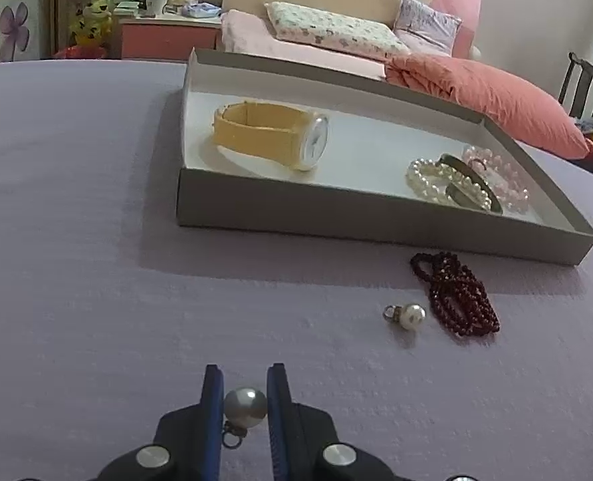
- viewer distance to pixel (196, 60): 33cm
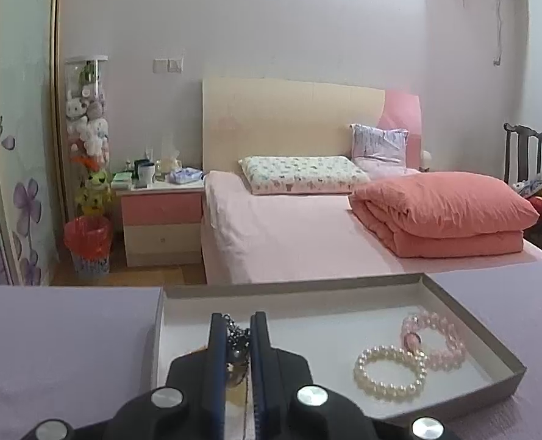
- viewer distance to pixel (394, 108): 234cm
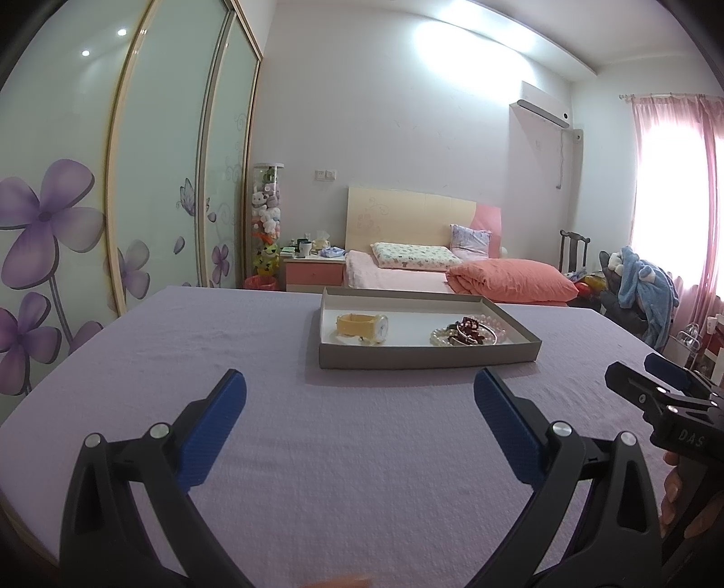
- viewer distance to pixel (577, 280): 200cm
